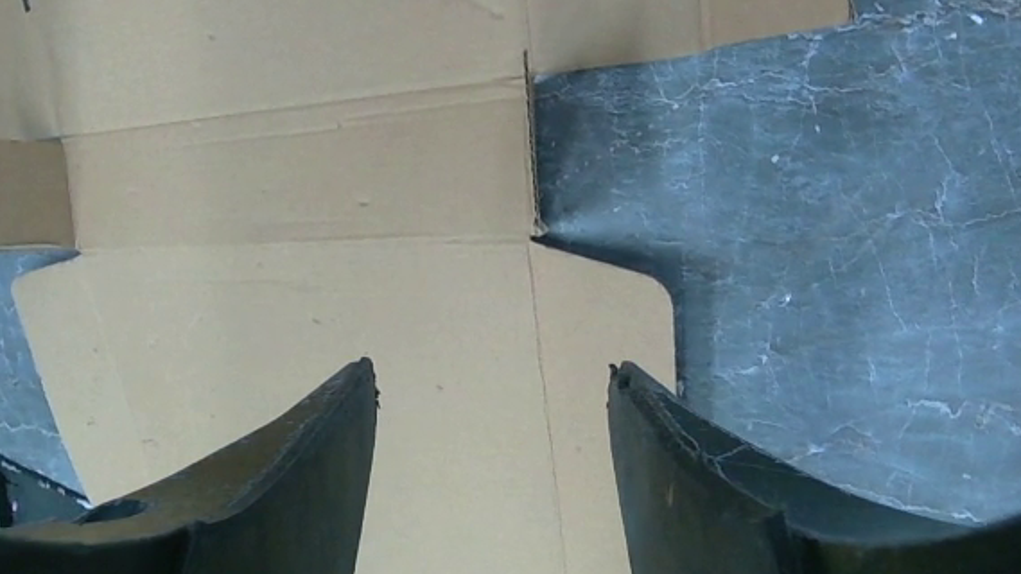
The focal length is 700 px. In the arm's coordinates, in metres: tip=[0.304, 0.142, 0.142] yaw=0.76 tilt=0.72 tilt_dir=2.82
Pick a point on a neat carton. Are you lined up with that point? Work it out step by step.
Neat carton: at (270, 60)
Spot straight below the gripper: (623, 258)
Error right in the image ≈ -0.155 m
Error up in the image ≈ 0.075 m
Image right, in the arm's axes = (cos(yaw), sin(yaw)) = (cos(0.76), sin(0.76)) = (0.725, 0.689)
Image up, in the arm's axes = (-sin(yaw), cos(yaw)) = (-0.689, 0.725)
Move = error right × image right + error up × image up = -0.155 × (0.725, 0.689) + 0.075 × (-0.689, 0.725) = (-0.164, -0.052) m
Goal = tip + move = (0.304, 0.142) + (-0.164, -0.052) = (0.140, 0.090) m
Distance to move = √((-0.164)² + (-0.052)²) = 0.172 m
Lined up (within 0.02 m)? 0.172 ≥ 0.02, so no
